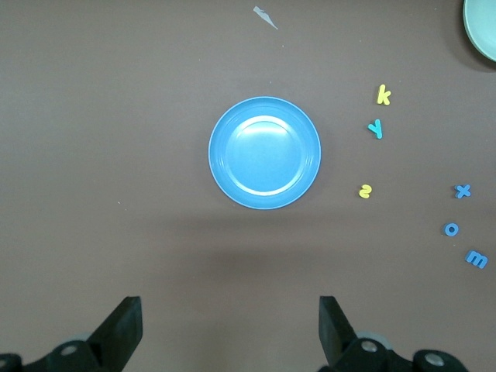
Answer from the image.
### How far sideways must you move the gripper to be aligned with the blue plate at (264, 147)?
Right 35 millimetres.

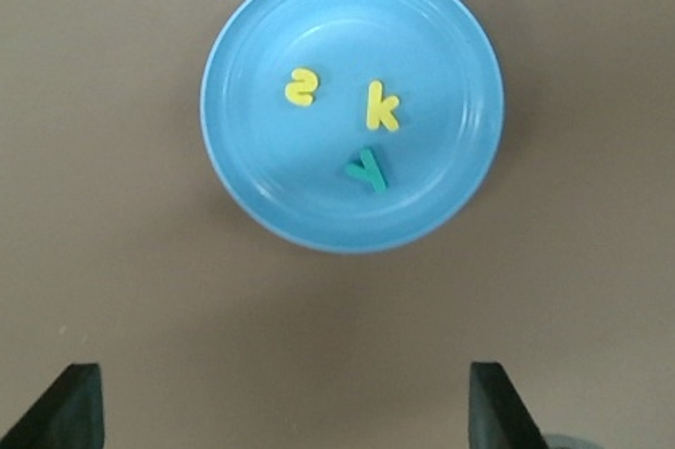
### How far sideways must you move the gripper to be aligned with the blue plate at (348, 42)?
Right 24 millimetres.

